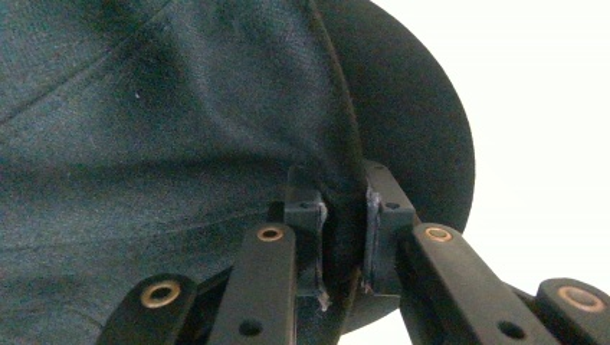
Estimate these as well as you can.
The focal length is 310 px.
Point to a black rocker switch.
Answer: Not in the image
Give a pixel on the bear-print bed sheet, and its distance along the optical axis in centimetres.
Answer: Bear-print bed sheet not visible
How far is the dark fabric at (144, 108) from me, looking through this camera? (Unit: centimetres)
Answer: 12.3
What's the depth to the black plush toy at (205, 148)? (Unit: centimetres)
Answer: Not visible
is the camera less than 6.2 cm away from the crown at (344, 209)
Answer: No
